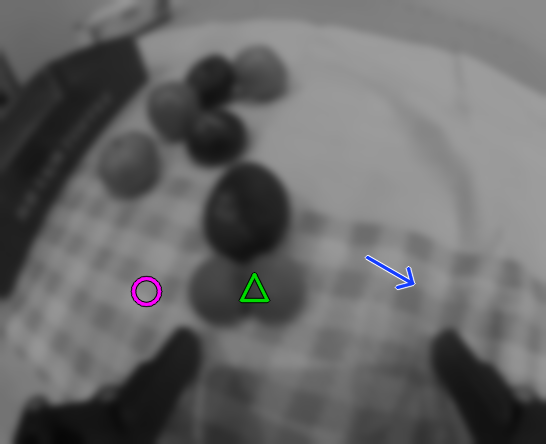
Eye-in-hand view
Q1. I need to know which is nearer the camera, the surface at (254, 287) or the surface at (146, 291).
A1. the surface at (254, 287)

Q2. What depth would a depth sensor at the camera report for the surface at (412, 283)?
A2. approximately 117 mm

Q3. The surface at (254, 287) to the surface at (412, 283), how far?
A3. approximately 68 mm

